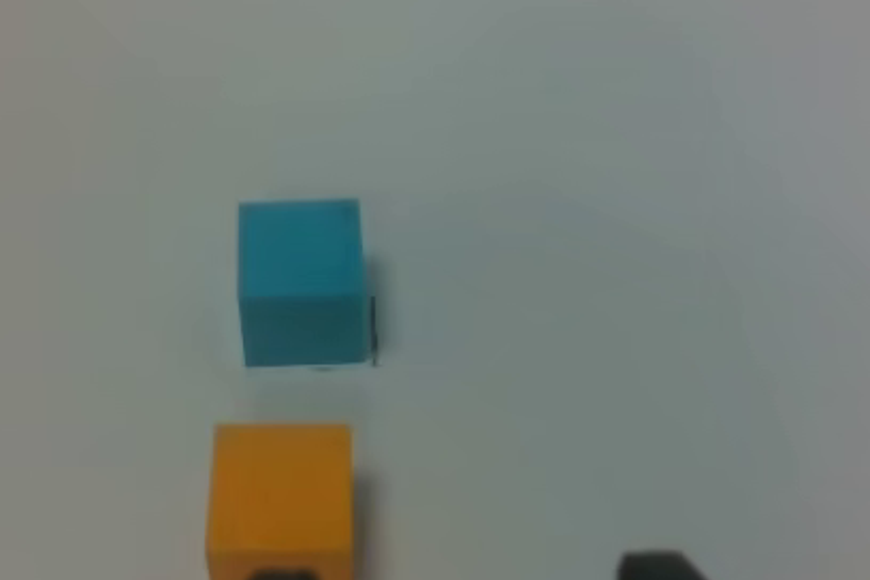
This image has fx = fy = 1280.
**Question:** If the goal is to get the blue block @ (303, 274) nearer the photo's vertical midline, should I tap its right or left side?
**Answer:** left

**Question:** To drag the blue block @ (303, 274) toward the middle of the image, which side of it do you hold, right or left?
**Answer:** right

